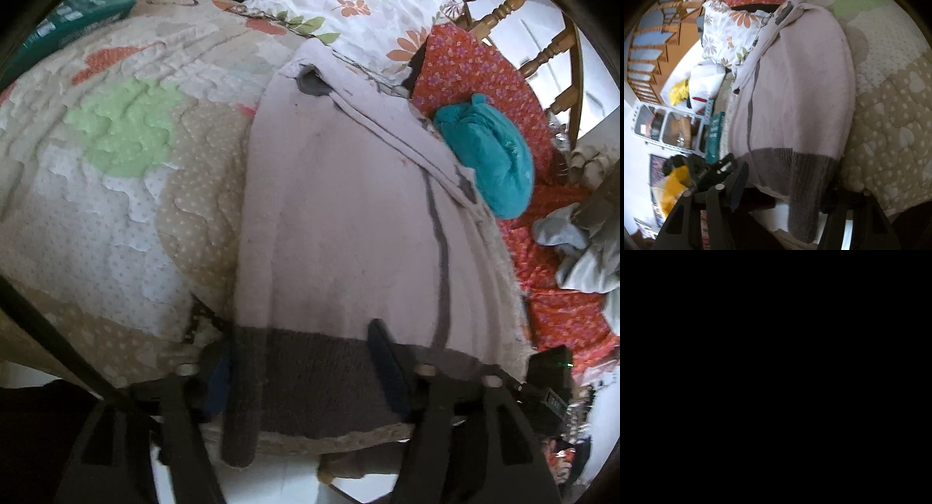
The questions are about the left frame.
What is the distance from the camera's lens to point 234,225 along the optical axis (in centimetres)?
11.9

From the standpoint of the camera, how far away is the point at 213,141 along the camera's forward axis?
0.409ft

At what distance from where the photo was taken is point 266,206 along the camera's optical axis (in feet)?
0.412

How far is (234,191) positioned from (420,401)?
131 millimetres

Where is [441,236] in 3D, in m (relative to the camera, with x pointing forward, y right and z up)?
(0.232, 0.148, 0.025)

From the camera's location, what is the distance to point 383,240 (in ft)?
0.566

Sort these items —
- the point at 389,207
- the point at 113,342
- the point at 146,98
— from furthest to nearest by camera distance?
the point at 389,207
the point at 146,98
the point at 113,342

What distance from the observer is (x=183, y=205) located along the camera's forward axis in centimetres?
10.6

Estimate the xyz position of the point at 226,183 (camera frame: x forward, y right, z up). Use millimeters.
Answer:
(122, -45, 42)

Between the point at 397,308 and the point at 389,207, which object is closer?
the point at 397,308

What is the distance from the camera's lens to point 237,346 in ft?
0.315

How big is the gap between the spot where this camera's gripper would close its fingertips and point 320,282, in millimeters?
23

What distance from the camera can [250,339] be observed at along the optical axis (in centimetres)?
10.0

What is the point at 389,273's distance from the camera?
16.3 centimetres

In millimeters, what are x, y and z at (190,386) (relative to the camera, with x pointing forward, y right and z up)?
(65, -40, -43)

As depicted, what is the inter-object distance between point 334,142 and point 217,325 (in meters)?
0.173

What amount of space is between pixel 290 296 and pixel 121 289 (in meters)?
0.085

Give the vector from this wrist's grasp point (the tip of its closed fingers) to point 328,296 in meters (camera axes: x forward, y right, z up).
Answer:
(0.000, 0.012, 0.014)

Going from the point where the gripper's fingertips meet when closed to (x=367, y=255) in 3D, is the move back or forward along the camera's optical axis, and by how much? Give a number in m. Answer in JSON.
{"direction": "forward", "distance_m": 0.027}

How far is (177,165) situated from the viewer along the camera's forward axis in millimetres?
108

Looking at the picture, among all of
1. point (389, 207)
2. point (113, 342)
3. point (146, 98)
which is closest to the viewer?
point (113, 342)

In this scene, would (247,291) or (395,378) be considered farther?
(247,291)

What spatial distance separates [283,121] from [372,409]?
213 mm

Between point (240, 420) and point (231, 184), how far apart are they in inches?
4.71

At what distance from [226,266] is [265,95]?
0.155m

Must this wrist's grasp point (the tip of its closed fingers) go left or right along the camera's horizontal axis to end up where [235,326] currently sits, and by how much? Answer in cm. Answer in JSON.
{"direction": "left", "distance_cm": 3.2}

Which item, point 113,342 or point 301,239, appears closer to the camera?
point 113,342
